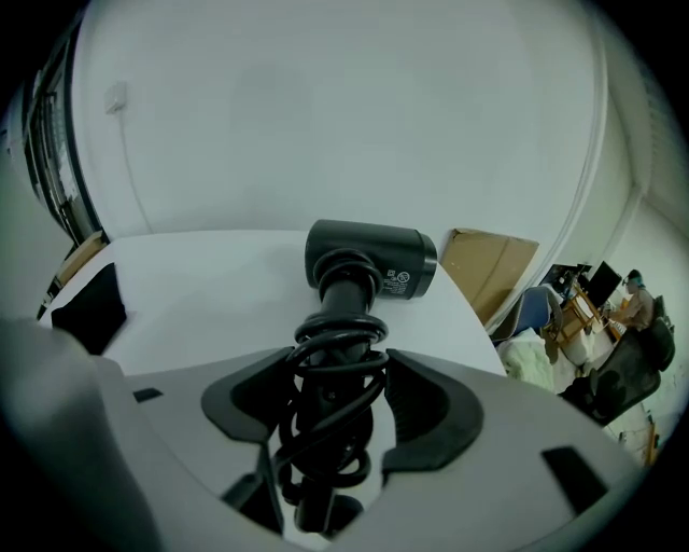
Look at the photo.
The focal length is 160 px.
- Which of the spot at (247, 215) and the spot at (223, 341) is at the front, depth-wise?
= spot at (223, 341)
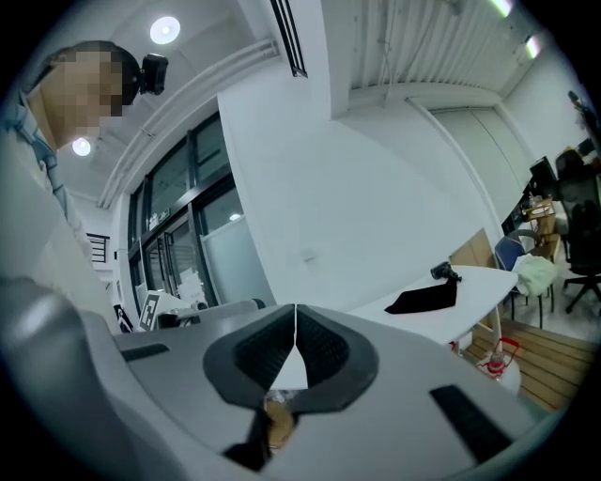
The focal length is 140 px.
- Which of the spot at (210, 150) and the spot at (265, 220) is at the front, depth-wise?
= spot at (265, 220)
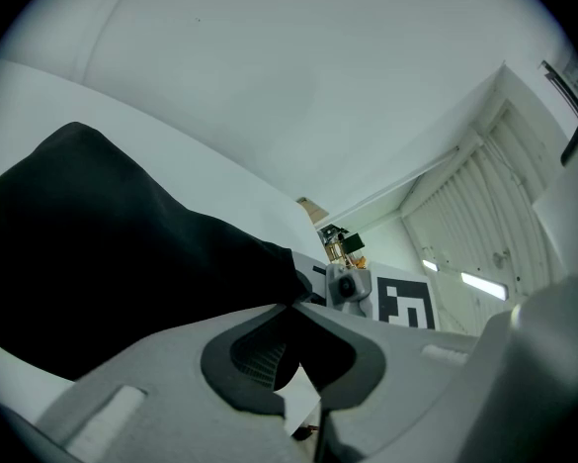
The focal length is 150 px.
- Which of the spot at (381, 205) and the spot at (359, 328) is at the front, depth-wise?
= spot at (359, 328)
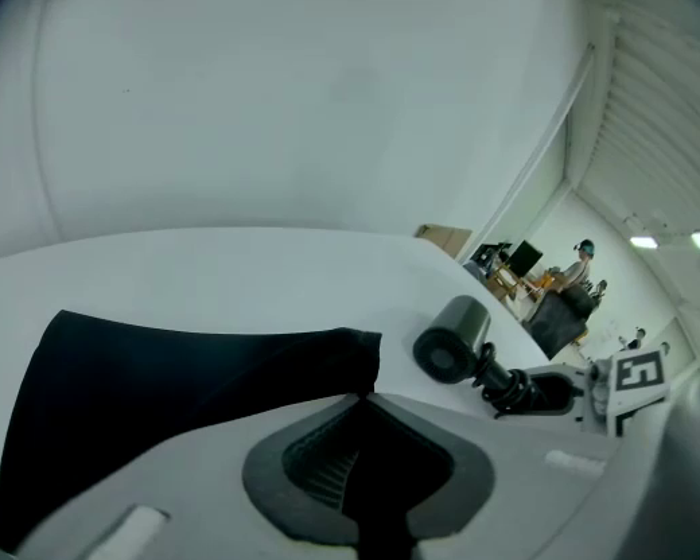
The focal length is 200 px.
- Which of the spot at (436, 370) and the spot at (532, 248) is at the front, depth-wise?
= spot at (436, 370)
